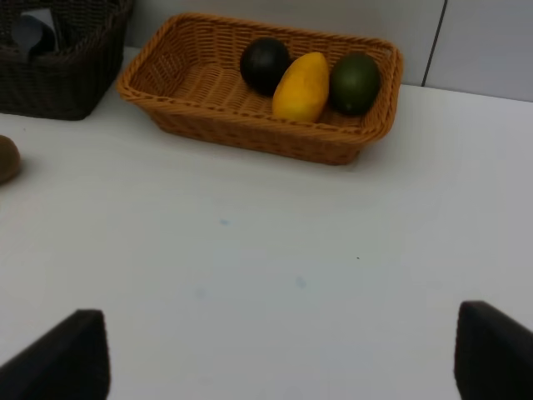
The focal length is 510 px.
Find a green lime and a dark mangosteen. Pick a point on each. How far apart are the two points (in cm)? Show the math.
Green lime: pixel (355, 82), depth ≈ 57.5 cm
Dark mangosteen: pixel (266, 64), depth ≈ 59.9 cm
Offset across the image ≈ 10.4 cm
Depth offset = 59.9 − 57.5 = 2.4 cm
Distance = √(offset across the image² + depth offset²) = √(10.4² + 2.4²) = 10.7 cm
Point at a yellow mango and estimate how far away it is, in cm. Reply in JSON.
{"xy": [301, 87], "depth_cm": 55.3}
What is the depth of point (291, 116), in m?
0.547
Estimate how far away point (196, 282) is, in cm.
44.7
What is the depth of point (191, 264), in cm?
46.0
